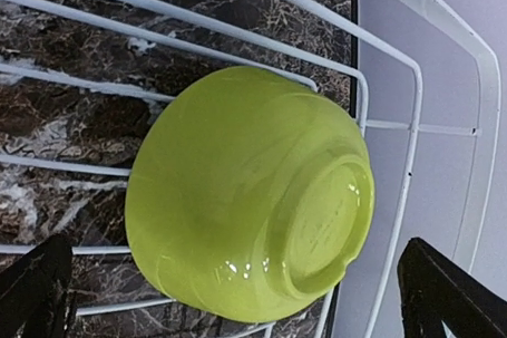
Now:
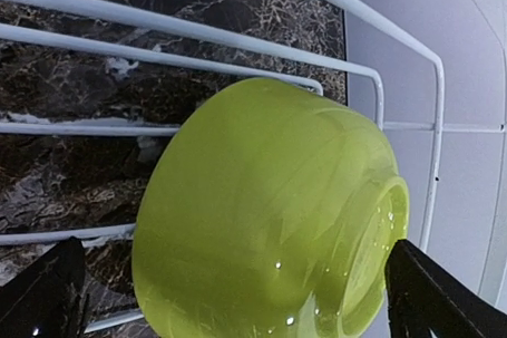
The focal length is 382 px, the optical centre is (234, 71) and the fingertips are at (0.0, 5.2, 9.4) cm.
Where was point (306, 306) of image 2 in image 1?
[255, 252]
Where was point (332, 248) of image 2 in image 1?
[281, 202]
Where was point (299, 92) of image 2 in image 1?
[283, 81]
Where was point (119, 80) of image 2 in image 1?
[138, 56]
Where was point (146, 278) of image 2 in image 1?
[135, 220]
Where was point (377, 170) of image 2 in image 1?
[334, 146]
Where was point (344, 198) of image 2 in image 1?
[299, 163]
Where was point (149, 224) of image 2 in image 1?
[141, 173]
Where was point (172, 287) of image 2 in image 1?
[154, 230]
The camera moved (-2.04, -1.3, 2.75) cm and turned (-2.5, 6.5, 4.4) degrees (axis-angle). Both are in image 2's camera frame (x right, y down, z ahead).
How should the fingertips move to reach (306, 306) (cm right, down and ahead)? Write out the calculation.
Match in image 1: (255, 252)
Lens distortion: too large to triangulate
Estimated depth ≈ 8.2 cm
Right of the camera ≈ 1.8 cm
Down from the camera ≈ 5.8 cm
From the fingertips = (right, down, depth) − fingertips = (1.8, 5.8, 8.2) − (0.0, 5.2, 9.4) = (1.8, 0.6, -1.2) cm
Between the fingers? yes
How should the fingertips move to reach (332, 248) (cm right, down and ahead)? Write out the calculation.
Match in image 1: (281, 202)
Lens distortion: large, but it mostly cancels out here
With the camera's turn undone = (281, 202) rotated by (2.5, -6.5, -4.4) degrees = (246, 180)
Disparity in x = 246 − 332 = -86 px
Pixels from centre = 246 − 234 = 12 px
Depth = (focal length × move right − pixels from centre × move ahead) / disparity = (382 × (-2.04) − 12 × 2.75) / (-86) = (-779.28 − 33) / (-86) = -812.28 / (-86) = 9.4 cm
Right of the camera ≈ 2.7 cm
Down from the camera ≈ 4.8 cm
From the fingertips = (right, down, depth) − fingertips = (2.7, 4.8, 9.4) − (0.0, 5.2, 9.4) = (2.7, -0.4, 0.0) cm
Between the fingers? maybe
